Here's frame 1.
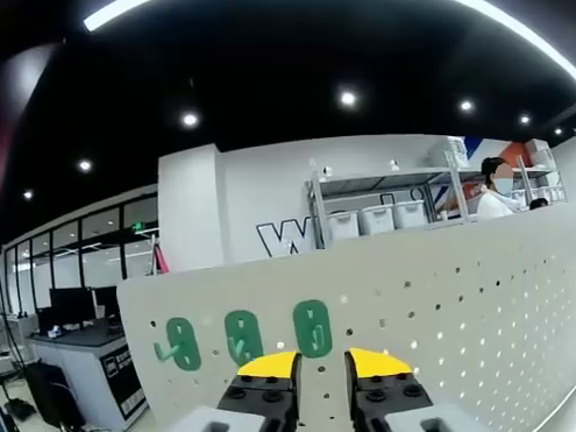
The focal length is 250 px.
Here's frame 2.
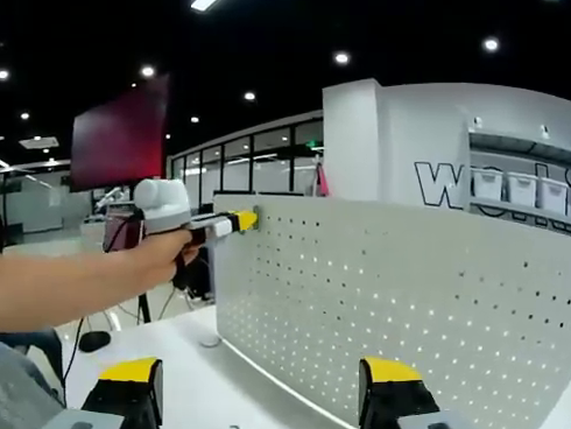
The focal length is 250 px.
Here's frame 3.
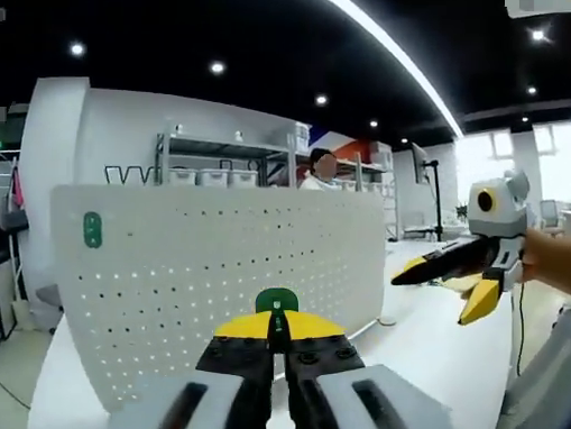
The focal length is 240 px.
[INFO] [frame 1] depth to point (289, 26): 1.7m.
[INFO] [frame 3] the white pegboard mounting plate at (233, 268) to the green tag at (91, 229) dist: 0.2m.
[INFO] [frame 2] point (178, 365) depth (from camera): 0.4m.
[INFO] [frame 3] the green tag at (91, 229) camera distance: 0.2m.
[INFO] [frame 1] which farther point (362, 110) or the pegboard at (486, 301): Point (362, 110).
